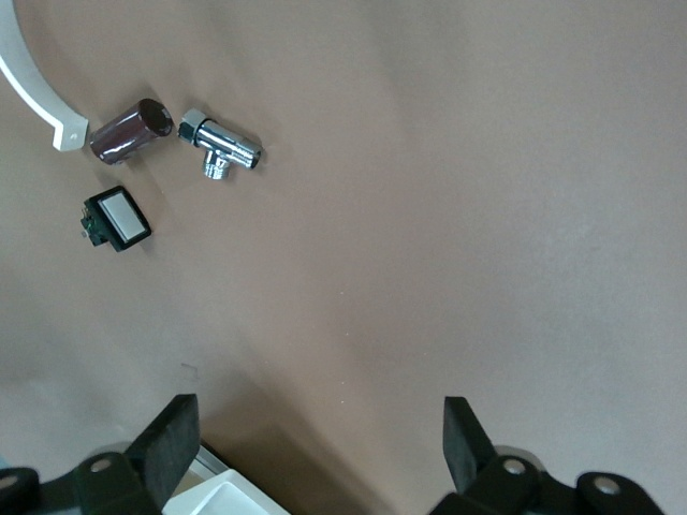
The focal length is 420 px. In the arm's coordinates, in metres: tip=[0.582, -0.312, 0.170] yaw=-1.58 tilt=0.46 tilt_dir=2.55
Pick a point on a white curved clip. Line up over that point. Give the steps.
White curved clip: at (38, 97)
Spot straight below the gripper: (393, 242)
Error right in the image ~ -0.282 m
Error up in the image ~ 0.102 m
Image right, in the arm's axes = (cos(yaw), sin(yaw)) = (cos(-1.58), sin(-1.58)) = (-0.009, -1.000)
Image up, in the arm's axes = (-sin(yaw), cos(yaw)) = (1.000, -0.009)
Move = error right * image right + error up * image up = -0.282 * (-0.009, -1.000) + 0.102 * (1.000, -0.009) = (0.105, 0.281) m
New position = tip + move = (0.582, -0.312) + (0.105, 0.281) = (0.687, -0.031) m
Length of the move = sqrt(0.105**2 + 0.281**2) = 0.300 m
Already lined up (within 0.02 m)? 0.300 >= 0.02, so no
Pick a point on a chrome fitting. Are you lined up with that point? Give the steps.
Chrome fitting: at (220, 145)
Spot straight below the gripper: (393, 242)
Error right in the image ~ -0.125 m
Error up in the image ~ 0.071 m
Image right, in the arm's axes = (cos(yaw), sin(yaw)) = (cos(-1.58), sin(-1.58)) = (-0.009, -1.000)
Image up, in the arm's axes = (-sin(yaw), cos(yaw)) = (1.000, -0.009)
Move = error right * image right + error up * image up = -0.125 * (-0.009, -1.000) + 0.071 * (1.000, -0.009) = (0.072, 0.124) m
New position = tip + move = (0.582, -0.312) + (0.072, 0.124) = (0.654, -0.188) m
Length of the move = sqrt(0.072**2 + 0.124**2) = 0.143 m
Lined up (within 0.02 m)? 0.143 >= 0.02, so no
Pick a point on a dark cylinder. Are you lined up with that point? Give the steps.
Dark cylinder: at (132, 131)
Spot straight below the gripper: (393, 242)
Error right in the image ~ -0.191 m
Error up in the image ~ 0.080 m
Image right, in the arm's axes = (cos(yaw), sin(yaw)) = (cos(-1.58), sin(-1.58)) = (-0.009, -1.000)
Image up, in the arm's axes = (-sin(yaw), cos(yaw)) = (1.000, -0.009)
Move = error right * image right + error up * image up = -0.191 * (-0.009, -1.000) + 0.080 * (1.000, -0.009) = (0.082, 0.190) m
New position = tip + move = (0.582, -0.312) + (0.082, 0.190) = (0.664, -0.122) m
Length of the move = sqrt(0.082**2 + 0.190**2) = 0.207 m
Lined up (within 0.02 m)? 0.207 >= 0.02, so no
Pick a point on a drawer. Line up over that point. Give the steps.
Drawer: at (231, 497)
Spot straight below the gripper: (393, 242)
Error right in the image ~ -0.120 m
Error up in the image ~ -0.218 m
Image right, in the arm's axes = (cos(yaw), sin(yaw)) = (cos(-1.58), sin(-1.58)) = (-0.009, -1.000)
Image up, in the arm's axes = (-sin(yaw), cos(yaw)) = (1.000, -0.009)
Move = error right * image right + error up * image up = -0.120 * (-0.009, -1.000) + (-0.218) * (1.000, -0.009) = (-0.217, 0.122) m
New position = tip + move = (0.582, -0.312) + (-0.217, 0.122) = (0.365, -0.190) m
Length of the move = sqrt((-0.217)**2 + 0.122**2) = 0.249 m
Already lined up (within 0.02 m)? 0.249 >= 0.02, so no
